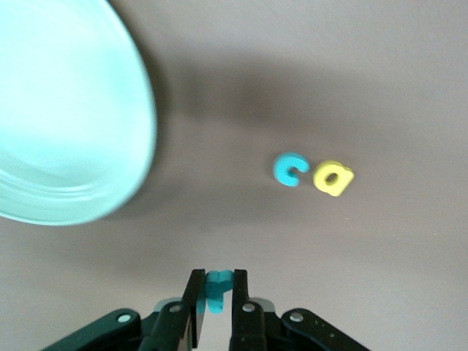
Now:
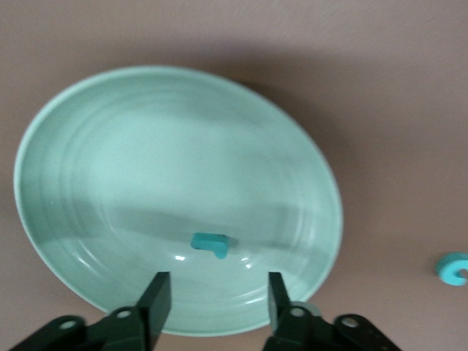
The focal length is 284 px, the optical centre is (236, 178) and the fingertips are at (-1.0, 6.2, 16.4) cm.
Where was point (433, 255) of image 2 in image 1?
[268, 157]
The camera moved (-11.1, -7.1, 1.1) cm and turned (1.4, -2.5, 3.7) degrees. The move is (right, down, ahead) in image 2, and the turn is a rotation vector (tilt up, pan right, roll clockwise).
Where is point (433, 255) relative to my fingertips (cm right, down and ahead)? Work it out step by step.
Match in image 1: (268, 157)
Lens distortion: small
Corrected for the turn = (268, 157) rotated by (-1.4, 2.5, -3.7) degrees = (279, 161)
Disparity in x = 279 - 433 = -154 px
Pixels from centre = 279 - 236 = 43 px
Depth = (focal length · move right - pixels from centre · move ahead) / disparity = (284 · (-11.1) - 43 · 1.1) / (-154) = (-3152.4 - 47.3) / (-154) = -3199.7 / (-154) = 20.8 cm
Right of the camera ≈ 14.6 cm
Down from the camera ≈ 5.7 cm
From the fingertips = (right, down, depth) - fingertips = (14.6, 5.7, 20.8) - (-1.0, 6.2, 16.4) = (15.6, -0.5, 4.4) cm
If I closed now, would that point be between the fingertips? no
